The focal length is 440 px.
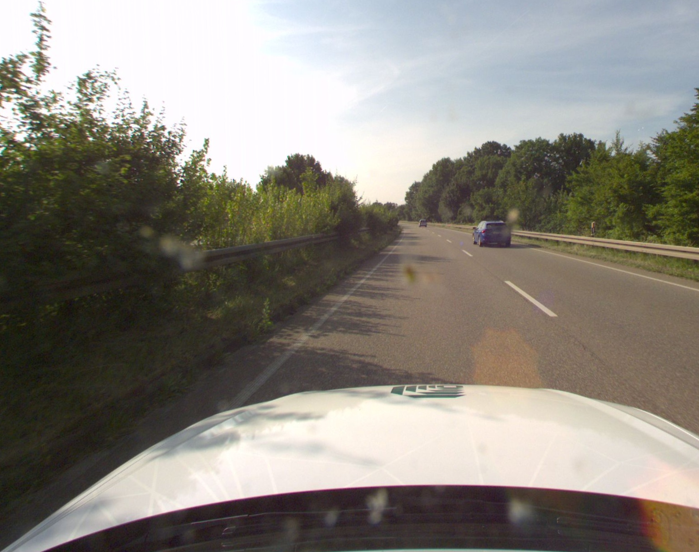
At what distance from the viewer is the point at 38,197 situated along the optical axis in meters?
4.18

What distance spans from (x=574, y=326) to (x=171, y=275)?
537 centimetres

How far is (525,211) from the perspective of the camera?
40.5 meters

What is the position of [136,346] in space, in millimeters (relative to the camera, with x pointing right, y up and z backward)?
(-2170, -682, -5203)

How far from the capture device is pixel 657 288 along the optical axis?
856 centimetres

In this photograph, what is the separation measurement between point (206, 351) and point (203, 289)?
93.0 inches

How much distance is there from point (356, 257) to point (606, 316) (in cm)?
1071

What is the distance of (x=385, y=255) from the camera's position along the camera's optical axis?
19652mm

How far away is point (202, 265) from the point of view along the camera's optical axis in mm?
7603

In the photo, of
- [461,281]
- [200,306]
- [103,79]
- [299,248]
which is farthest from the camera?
[299,248]

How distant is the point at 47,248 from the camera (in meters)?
4.05

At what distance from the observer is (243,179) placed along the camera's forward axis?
29.7ft

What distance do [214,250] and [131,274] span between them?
6.51 ft

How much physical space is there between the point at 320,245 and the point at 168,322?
32.9 feet

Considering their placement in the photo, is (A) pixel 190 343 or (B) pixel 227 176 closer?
(A) pixel 190 343

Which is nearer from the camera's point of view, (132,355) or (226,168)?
(132,355)

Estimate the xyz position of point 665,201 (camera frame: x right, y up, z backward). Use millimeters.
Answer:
(13101, 2951, -16225)

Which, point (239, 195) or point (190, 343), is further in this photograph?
point (239, 195)

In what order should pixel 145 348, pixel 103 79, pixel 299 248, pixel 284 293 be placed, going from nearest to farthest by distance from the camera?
pixel 103 79 < pixel 145 348 < pixel 284 293 < pixel 299 248

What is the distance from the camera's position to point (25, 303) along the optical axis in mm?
4542

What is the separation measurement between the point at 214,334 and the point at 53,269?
5.99 feet

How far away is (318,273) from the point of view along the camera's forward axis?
11.5 meters

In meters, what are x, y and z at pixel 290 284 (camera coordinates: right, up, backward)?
(-1.16, -0.14, -9.83)
